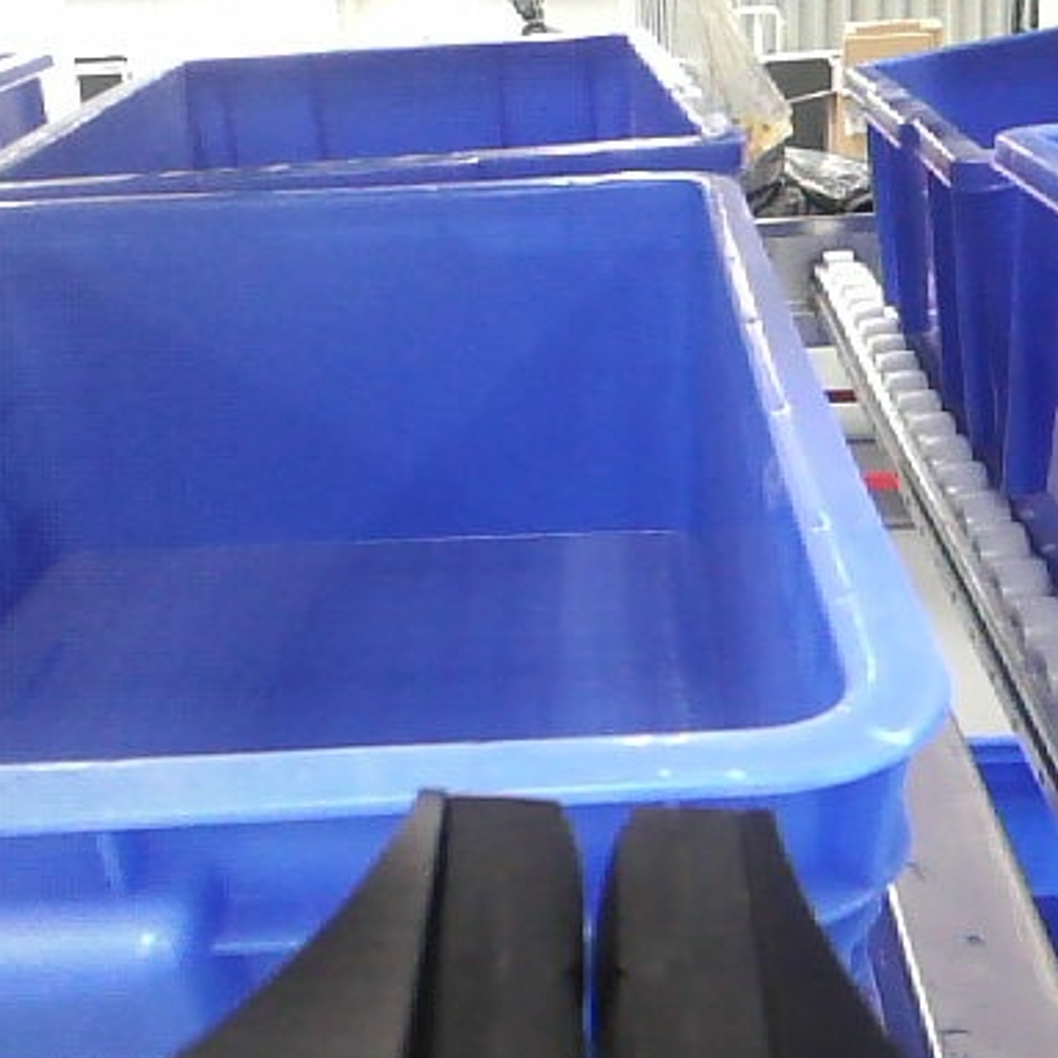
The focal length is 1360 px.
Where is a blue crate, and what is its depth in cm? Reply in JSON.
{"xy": [531, 103], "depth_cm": 102.5}
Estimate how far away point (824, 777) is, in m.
0.18
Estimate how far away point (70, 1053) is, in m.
0.20
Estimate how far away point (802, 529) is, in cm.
26.4
